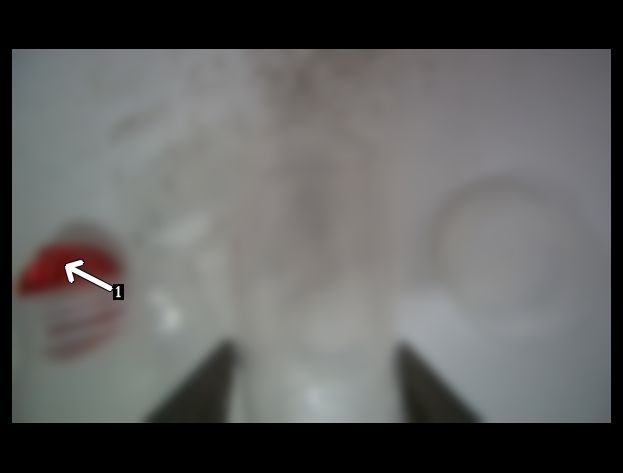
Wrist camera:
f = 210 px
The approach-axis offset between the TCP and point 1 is 46 millimetres.
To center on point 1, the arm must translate left.
